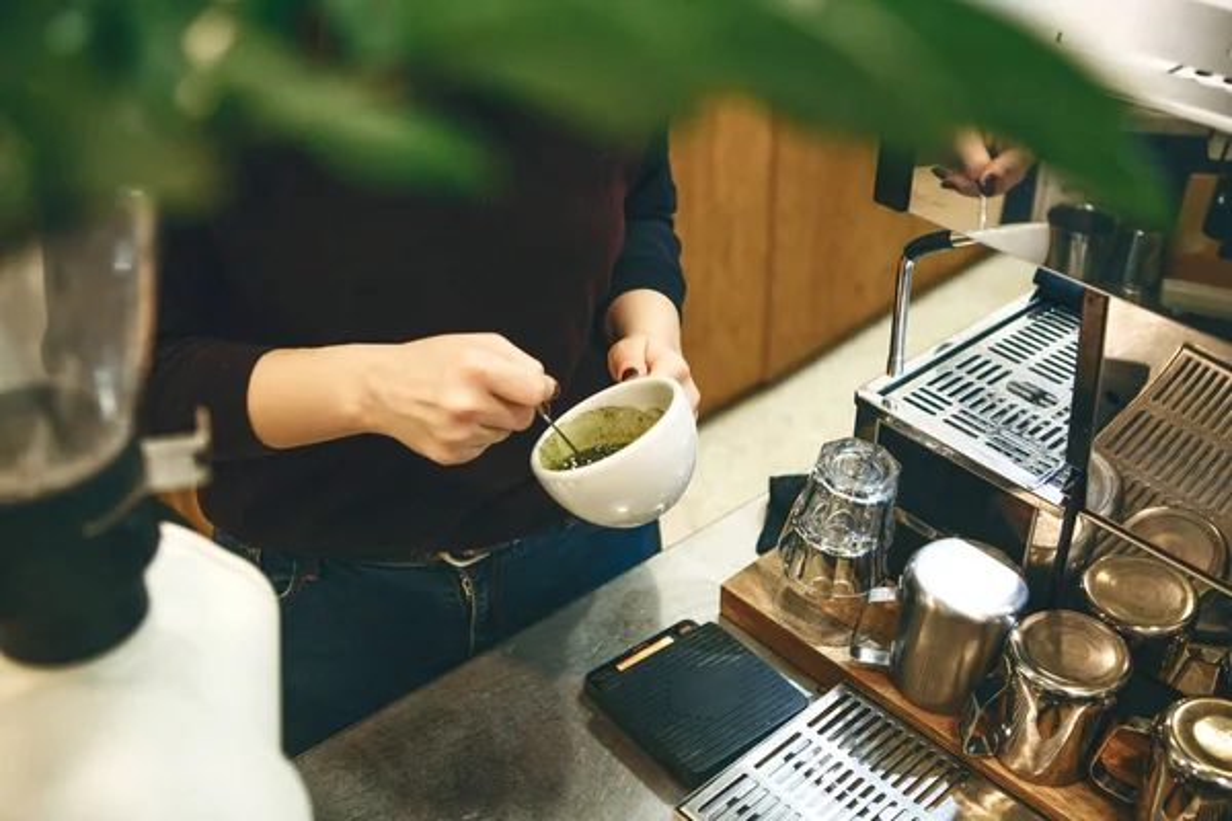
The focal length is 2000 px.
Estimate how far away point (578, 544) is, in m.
1.64
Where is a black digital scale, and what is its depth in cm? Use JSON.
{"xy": [695, 698], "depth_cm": 150.4}
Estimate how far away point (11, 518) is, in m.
0.79
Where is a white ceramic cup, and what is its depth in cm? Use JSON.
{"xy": [631, 466], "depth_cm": 134.8}
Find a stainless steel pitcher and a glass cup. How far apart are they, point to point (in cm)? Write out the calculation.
Stainless steel pitcher: pixel (945, 622), depth: about 141.8 cm
Glass cup: pixel (838, 540), depth: about 153.3 cm
Offset across the image: about 8.1 cm
Depth offset = 153.3 - 141.8 = 11.5 cm
Straight-line distance = sqrt(offset across the image^2 + depth offset^2) = sqrt(8.1^2 + 11.5^2) = 14.1 cm
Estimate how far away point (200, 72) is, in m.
0.67
